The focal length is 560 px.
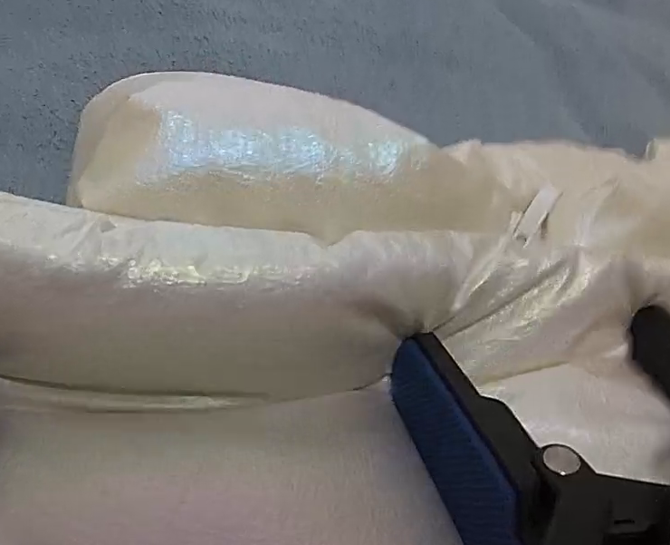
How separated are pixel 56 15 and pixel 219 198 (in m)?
0.142

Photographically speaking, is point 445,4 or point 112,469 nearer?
point 112,469

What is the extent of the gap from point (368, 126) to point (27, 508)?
104 millimetres

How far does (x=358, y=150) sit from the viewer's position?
0.120 m

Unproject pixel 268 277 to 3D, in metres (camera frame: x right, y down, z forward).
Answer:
(-0.012, 0.001, 0.101)

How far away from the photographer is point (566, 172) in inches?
6.23

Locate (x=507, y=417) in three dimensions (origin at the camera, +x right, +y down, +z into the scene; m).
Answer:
(0.031, 0.025, 0.093)

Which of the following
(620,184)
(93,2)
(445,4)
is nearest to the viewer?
(620,184)

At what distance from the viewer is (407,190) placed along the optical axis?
4.85 inches

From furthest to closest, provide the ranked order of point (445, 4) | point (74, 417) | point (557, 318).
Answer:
point (445, 4), point (557, 318), point (74, 417)

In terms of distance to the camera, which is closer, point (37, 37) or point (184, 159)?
point (184, 159)

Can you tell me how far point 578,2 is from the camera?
0.289 meters

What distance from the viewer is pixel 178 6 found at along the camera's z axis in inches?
7.83

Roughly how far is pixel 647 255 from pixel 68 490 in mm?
157

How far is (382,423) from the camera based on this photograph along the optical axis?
115mm

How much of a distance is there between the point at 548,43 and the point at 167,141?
21.9 centimetres

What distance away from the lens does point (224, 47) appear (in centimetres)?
19.0

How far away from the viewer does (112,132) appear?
0.357ft

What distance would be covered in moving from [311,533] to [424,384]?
1.37 inches

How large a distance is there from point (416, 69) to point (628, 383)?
13.9cm

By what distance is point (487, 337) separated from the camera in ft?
0.411

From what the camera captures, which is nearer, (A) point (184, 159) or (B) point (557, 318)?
(A) point (184, 159)

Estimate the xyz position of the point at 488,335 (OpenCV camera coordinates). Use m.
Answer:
(0.036, 0.015, 0.125)
